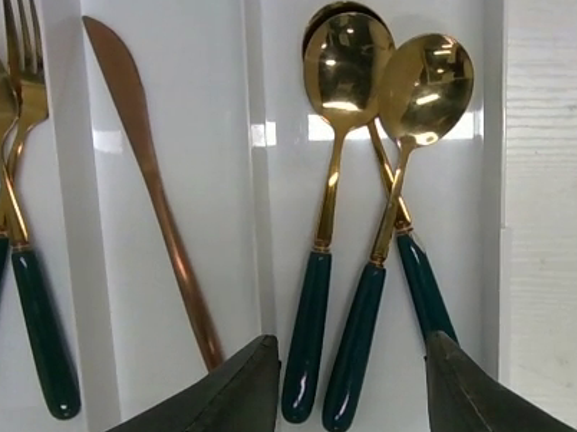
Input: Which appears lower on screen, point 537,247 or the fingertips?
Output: the fingertips
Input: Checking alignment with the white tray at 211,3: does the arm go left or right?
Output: left
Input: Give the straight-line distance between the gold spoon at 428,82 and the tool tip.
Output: 12.5 cm
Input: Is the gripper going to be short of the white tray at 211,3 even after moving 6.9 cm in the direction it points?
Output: yes
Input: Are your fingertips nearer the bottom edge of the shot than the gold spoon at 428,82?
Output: yes
